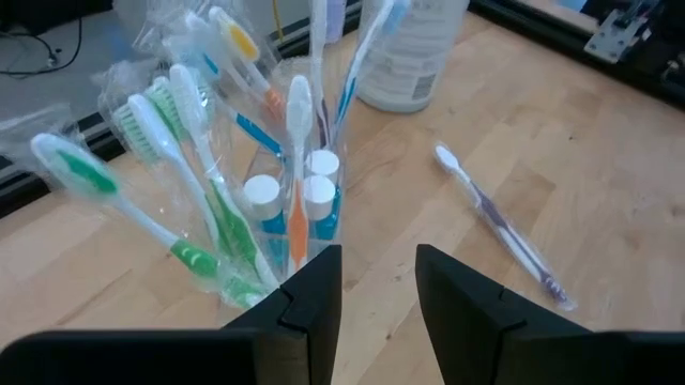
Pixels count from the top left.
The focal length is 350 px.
Find the distance between the white lid located at <262, 187> and the camera. (in m) Leave out the unit. Answer: 0.21
From this vantage point, how far off is the green toothbrush located at <79, 170>? (in m) Leave out the unit. Answer: 0.11
On which side, left or right, of the fingers is the green toothbrush located at <79, 170>? Answer: left
